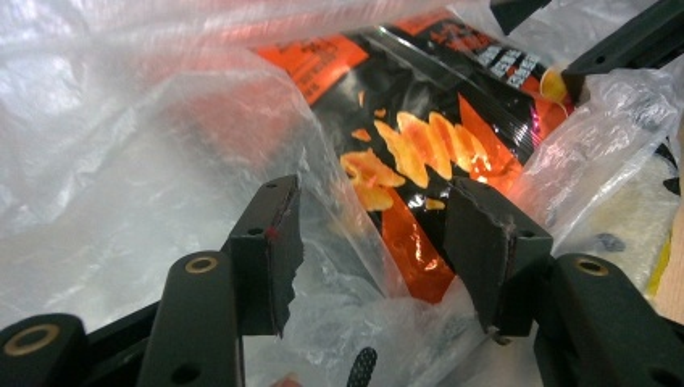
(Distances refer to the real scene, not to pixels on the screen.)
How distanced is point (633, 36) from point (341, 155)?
0.12 metres

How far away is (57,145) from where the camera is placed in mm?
171

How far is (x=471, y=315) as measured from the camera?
0.320 ft

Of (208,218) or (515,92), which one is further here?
(208,218)

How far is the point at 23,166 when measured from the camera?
0.534 feet

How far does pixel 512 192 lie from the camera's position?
10.9 cm

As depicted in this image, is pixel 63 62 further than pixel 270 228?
Yes

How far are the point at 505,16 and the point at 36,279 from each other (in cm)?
24.4

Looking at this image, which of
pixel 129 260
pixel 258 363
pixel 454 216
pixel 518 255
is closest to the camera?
pixel 518 255

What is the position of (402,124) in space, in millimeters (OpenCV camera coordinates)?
(22, -25, 128)

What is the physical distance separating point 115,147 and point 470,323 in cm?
17.5

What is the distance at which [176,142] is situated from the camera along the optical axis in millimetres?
173

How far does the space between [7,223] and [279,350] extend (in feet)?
0.43

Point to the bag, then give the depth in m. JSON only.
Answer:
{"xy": [120, 162], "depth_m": 0.168}

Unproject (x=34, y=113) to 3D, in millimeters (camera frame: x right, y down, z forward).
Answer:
(-161, -42, 181)

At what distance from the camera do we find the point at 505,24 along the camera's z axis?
0.595 feet

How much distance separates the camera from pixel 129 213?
155 millimetres

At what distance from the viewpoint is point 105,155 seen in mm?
168
